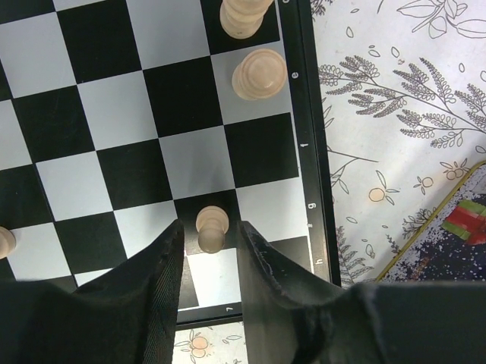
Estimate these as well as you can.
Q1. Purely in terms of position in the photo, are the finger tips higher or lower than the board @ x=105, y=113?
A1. lower

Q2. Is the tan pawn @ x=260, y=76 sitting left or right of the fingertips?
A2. right

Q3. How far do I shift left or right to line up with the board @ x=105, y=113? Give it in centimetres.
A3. left: 5.0 cm

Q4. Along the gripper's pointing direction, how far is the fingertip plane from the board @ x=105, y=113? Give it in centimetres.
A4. 4.3 cm

